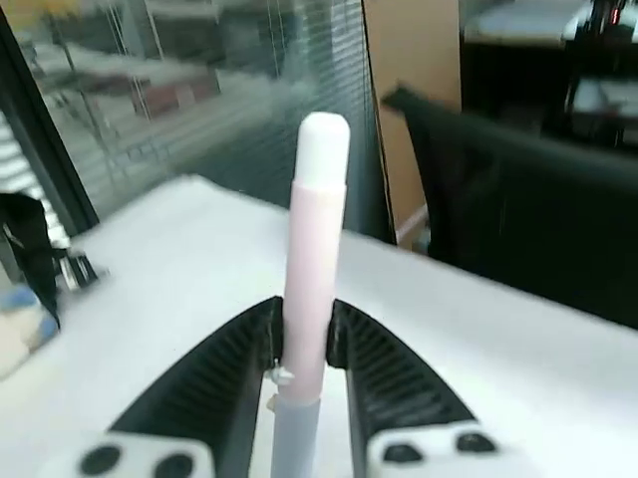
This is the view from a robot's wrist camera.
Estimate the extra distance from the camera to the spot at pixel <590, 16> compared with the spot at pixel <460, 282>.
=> Approximately 43.0 centimeters
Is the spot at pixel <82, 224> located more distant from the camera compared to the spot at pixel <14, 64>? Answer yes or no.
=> Yes
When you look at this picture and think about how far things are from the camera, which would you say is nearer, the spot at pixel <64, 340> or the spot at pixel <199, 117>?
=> The spot at pixel <64, 340>
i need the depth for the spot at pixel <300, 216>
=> Approximately 11.4 centimeters
